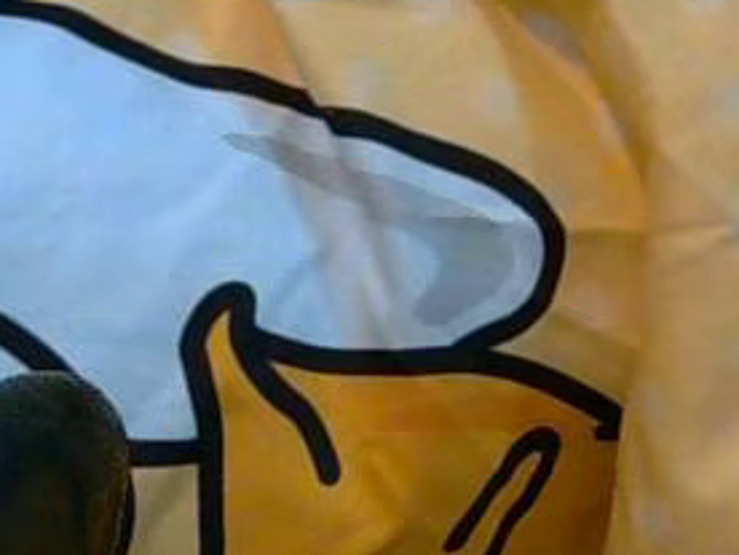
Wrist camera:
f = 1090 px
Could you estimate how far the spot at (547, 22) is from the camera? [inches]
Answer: 9.9 inches
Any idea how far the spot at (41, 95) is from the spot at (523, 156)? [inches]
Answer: 4.3 inches
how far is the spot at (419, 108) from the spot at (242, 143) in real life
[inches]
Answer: 1.6 inches
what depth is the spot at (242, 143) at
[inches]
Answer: 9.9 inches
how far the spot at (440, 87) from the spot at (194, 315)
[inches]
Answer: 3.0 inches
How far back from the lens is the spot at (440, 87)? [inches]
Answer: 9.9 inches
